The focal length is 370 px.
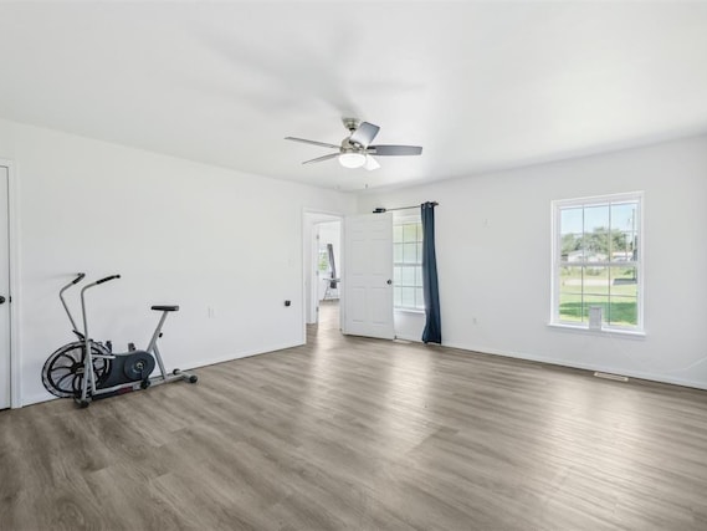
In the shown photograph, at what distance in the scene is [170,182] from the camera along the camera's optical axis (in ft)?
14.6

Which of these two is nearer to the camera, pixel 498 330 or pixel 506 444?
pixel 506 444

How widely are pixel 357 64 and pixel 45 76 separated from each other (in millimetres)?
2158

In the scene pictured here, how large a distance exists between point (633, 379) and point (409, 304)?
324 centimetres

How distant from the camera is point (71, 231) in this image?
371cm

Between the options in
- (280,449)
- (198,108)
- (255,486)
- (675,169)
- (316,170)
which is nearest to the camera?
(255,486)

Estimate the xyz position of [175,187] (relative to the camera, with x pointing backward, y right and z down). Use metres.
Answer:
(-4.49, -2.13, -0.94)

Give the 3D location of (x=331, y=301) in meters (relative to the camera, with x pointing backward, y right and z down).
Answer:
(-11.81, -0.70, 1.15)

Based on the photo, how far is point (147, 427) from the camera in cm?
297

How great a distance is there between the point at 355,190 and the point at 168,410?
4540 millimetres

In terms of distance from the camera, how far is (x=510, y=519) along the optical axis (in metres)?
1.85

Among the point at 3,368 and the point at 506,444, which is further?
the point at 3,368

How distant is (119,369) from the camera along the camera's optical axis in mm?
3631

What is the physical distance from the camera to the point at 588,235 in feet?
14.8

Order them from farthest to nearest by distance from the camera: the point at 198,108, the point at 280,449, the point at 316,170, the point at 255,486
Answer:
the point at 316,170 → the point at 198,108 → the point at 280,449 → the point at 255,486

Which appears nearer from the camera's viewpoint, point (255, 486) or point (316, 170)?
point (255, 486)

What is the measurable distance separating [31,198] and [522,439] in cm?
470

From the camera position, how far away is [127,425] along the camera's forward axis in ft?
9.80

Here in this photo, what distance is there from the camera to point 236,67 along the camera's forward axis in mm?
2435

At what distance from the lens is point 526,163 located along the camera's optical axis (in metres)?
4.67

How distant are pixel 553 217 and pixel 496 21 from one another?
3383mm

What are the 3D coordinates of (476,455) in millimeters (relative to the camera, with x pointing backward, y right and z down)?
(-2450, 826, 1273)

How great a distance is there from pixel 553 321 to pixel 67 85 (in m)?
5.46
